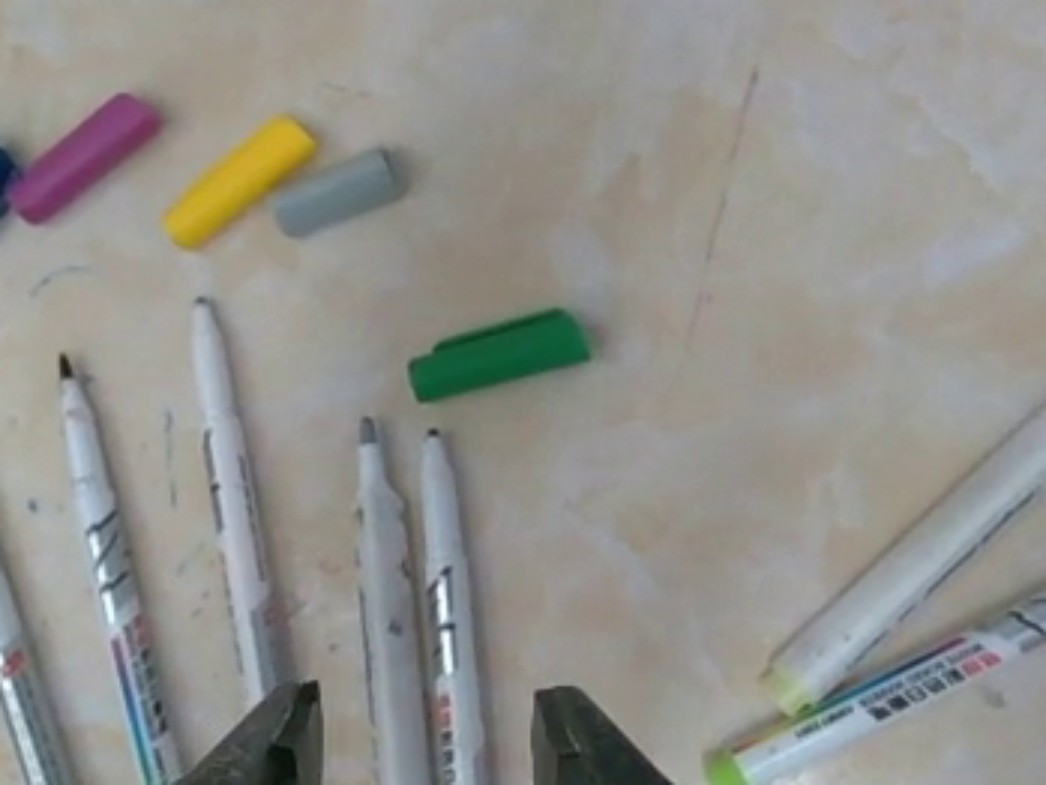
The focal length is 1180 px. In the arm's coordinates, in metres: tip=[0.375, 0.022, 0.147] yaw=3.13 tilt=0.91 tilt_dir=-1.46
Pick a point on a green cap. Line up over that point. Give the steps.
Green cap: at (499, 355)
Spot straight below the gripper: (521, 646)
Gap right in the image ≈ -0.005 m
Gap up in the image ≈ 0.068 m
Image right, in the arm's axes = (cos(yaw), sin(yaw)) = (cos(3.13), sin(3.13)) = (-1.000, 0.012)
Image up, in the arm's axes = (-sin(yaw), cos(yaw)) = (-0.012, -1.000)
Move = gap right × image right + gap up × image up = -0.005 × (-1.000, 0.012) + 0.068 × (-0.012, -1.000) = (0.004, -0.068) m
Target = tip + move = (0.375, 0.022) + (0.004, -0.068) = (0.379, -0.046) m
Length of the move = √(0.004² + (-0.068)²) = 0.068 m
Lined up before the move (within 0.02 m)? 0.068 ≥ 0.02, so no
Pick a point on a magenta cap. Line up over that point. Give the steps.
Magenta cap: at (88, 157)
Spot straight below the gripper: (521, 646)
Gap right in the image ≈ -0.107 m
Gap up in the image ≈ 0.119 m
Image right, in the arm's axes = (cos(yaw), sin(yaw)) = (cos(3.13), sin(3.13)) = (-1.000, 0.012)
Image up, in the arm's axes = (-sin(yaw), cos(yaw)) = (-0.012, -1.000)
Move = gap right × image right + gap up × image up = -0.107 × (-1.000, 0.012) + 0.119 × (-0.012, -1.000) = (0.106, -0.120) m
Target = tip + move = (0.375, 0.022) + (0.106, -0.120) = (0.481, -0.098) m
Length of the move = √(0.106² + (-0.120)²) = 0.160 m
Lined up before the move (within 0.02 m)? 0.160 ≥ 0.02, so no
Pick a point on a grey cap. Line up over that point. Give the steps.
Grey cap: at (337, 193)
Spot straight below the gripper: (521, 646)
Gap right in the image ≈ -0.044 m
Gap up in the image ≈ 0.106 m
Image right, in the arm's axes = (cos(yaw), sin(yaw)) = (cos(3.13), sin(3.13)) = (-1.000, 0.012)
Image up, in the arm's axes = (-sin(yaw), cos(yaw)) = (-0.012, -1.000)
Move = gap right × image right + gap up × image up = -0.044 × (-1.000, 0.012) + 0.106 × (-0.012, -1.000) = (0.043, -0.107) m
Target = tip + move = (0.375, 0.022) + (0.043, -0.107) = (0.418, -0.085) m
Length of the move = √(0.043² + (-0.107)²) = 0.115 m
Lined up before the move (within 0.02 m)? 0.115 ≥ 0.02, so no
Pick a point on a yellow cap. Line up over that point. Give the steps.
Yellow cap: at (244, 175)
Spot straight below the gripper: (521, 646)
Gap right in the image ≈ -0.066 m
Gap up in the image ≈ 0.112 m
Image right, in the arm's axes = (cos(yaw), sin(yaw)) = (cos(3.13), sin(3.13)) = (-1.000, 0.012)
Image up, in the arm's axes = (-sin(yaw), cos(yaw)) = (-0.012, -1.000)
Move = gap right × image right + gap up × image up = -0.066 × (-1.000, 0.012) + 0.112 × (-0.012, -1.000) = (0.065, -0.113) m
Target = tip + move = (0.375, 0.022) + (0.065, -0.113) = (0.440, -0.091) m
Length of the move = √(0.065² + (-0.113)²) = 0.130 m
Lined up before the move (within 0.02 m)? 0.130 ≥ 0.02, so no
